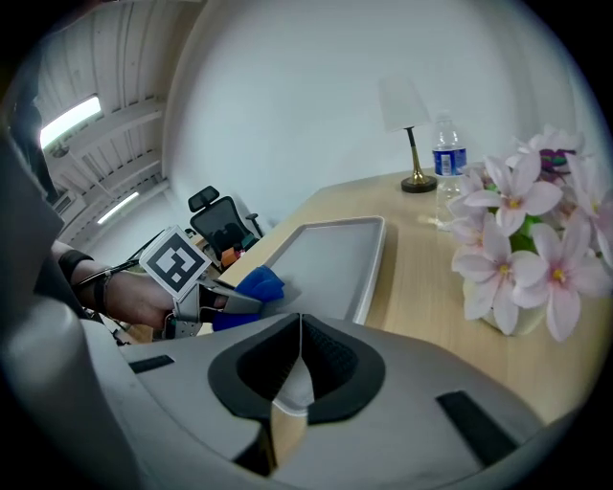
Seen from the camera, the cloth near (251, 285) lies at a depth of 24.5 centimeters.
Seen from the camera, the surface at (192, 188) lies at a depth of 221.1 centimeters.
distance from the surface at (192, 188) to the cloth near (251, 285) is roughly 300.2 centimeters
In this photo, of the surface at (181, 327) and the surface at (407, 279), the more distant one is the surface at (407, 279).
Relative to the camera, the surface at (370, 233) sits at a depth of 31.7 centimeters.
